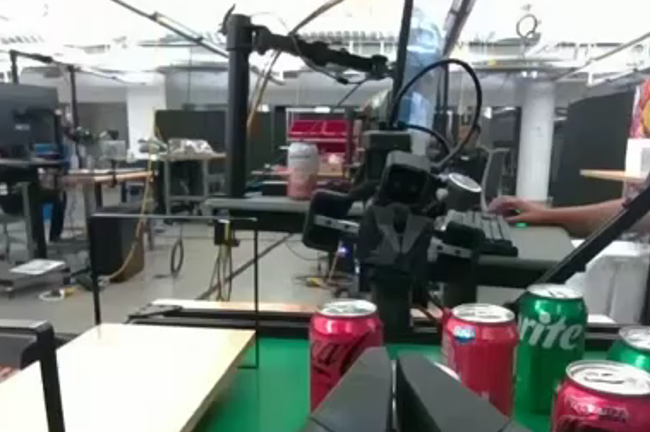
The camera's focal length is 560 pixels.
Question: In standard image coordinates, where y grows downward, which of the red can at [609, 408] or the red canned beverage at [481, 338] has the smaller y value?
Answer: the red canned beverage

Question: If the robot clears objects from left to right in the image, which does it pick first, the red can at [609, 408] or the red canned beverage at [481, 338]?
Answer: the red canned beverage

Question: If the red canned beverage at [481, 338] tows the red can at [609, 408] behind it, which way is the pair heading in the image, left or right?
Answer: left

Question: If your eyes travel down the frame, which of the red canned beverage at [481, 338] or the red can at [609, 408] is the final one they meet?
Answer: the red can

